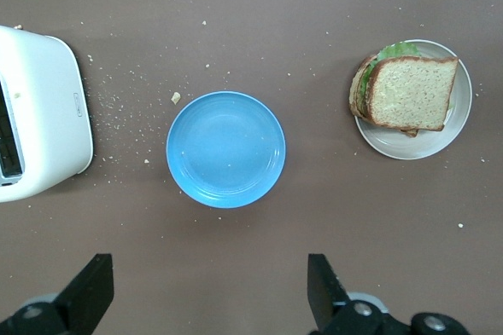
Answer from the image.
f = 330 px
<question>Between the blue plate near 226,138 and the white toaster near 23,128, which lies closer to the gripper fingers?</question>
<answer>white toaster</answer>
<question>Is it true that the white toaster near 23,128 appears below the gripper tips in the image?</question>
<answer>no</answer>
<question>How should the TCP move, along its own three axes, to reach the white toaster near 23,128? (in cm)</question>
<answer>left by 24; up by 5; forward by 24</answer>
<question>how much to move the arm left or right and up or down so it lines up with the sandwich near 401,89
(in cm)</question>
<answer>right by 26; up by 10</answer>
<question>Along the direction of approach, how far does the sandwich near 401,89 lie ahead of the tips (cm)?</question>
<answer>32</answer>
